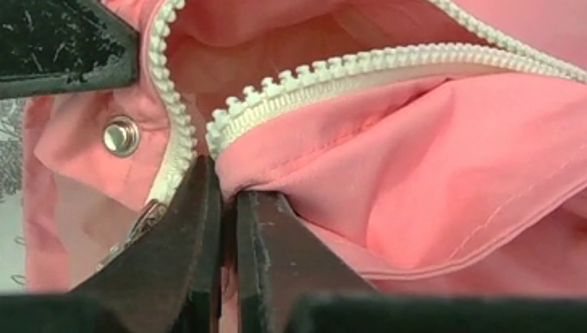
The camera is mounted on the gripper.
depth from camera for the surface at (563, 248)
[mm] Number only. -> 249
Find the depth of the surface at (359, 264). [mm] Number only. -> 129
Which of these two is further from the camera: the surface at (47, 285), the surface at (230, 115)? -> surface at (47, 285)
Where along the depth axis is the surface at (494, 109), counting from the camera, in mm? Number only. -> 144
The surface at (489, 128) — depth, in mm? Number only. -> 143
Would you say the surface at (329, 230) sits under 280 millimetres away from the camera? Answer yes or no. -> Yes
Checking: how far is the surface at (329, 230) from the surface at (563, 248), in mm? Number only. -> 146
